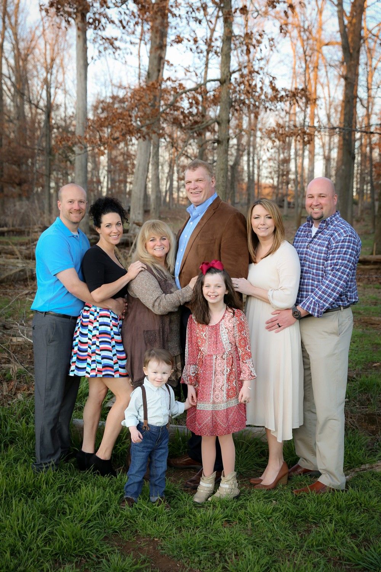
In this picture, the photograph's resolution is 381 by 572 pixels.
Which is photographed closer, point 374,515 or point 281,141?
point 374,515

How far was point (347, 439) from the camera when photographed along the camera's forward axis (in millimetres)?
4539

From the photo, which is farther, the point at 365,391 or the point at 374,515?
the point at 365,391

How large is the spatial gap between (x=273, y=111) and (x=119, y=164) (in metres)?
29.7

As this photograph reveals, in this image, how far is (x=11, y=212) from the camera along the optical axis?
22500mm

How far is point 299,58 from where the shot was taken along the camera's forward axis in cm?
2902

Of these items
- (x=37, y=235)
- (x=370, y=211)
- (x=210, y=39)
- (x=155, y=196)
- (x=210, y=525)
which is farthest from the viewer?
(x=370, y=211)

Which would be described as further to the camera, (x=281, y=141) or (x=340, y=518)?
(x=281, y=141)

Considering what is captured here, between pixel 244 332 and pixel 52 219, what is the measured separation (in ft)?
40.0

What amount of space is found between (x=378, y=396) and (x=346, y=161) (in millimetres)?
11169

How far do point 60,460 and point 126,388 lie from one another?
88cm

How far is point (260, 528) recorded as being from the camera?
321 cm

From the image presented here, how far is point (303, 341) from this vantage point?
3.90 m

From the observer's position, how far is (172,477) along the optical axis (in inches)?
162

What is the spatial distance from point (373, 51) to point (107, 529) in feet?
84.4

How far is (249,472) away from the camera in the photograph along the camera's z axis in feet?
13.7

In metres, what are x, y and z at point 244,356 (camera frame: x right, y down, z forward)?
(0.41, 0.54, 3.58)

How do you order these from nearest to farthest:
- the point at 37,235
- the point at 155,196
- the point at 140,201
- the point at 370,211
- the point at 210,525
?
the point at 210,525
the point at 37,235
the point at 140,201
the point at 155,196
the point at 370,211

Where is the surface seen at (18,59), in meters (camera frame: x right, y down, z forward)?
(-10.79, -14.18, 29.42)

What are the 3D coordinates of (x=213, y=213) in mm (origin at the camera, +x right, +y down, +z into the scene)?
(194, -619, 4031)

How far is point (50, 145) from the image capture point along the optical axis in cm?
2127

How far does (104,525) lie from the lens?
3201 millimetres

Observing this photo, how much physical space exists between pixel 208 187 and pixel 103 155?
696cm
